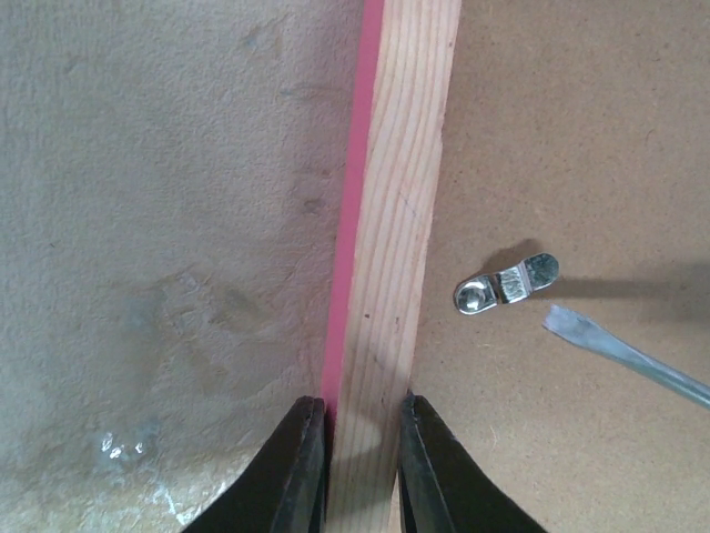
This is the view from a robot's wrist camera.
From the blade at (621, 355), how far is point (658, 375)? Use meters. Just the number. 0.014
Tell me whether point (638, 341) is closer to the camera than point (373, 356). No
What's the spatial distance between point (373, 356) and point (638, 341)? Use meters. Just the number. 0.069
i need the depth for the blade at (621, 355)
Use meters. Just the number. 0.104
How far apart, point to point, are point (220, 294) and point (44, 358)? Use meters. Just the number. 0.037
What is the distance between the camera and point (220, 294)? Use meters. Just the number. 0.094
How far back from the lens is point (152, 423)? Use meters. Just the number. 0.095
